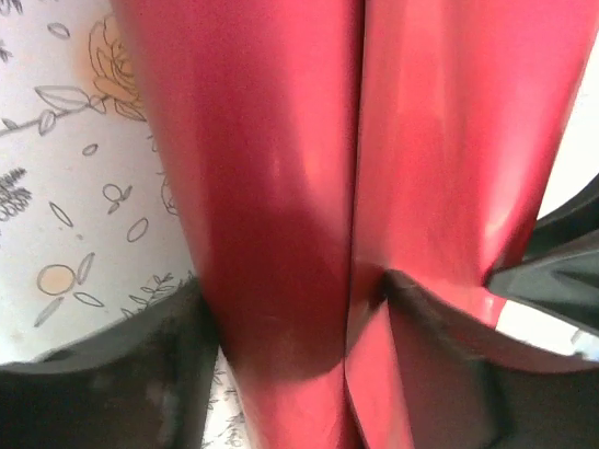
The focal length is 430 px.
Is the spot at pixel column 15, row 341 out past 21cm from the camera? No
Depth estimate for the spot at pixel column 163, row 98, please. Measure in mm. 104mm
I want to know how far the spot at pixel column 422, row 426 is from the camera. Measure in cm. 9.7cm
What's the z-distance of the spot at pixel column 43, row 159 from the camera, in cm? 11.0cm
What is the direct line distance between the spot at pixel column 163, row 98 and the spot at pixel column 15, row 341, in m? 0.078m
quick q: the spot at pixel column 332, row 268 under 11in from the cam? Yes
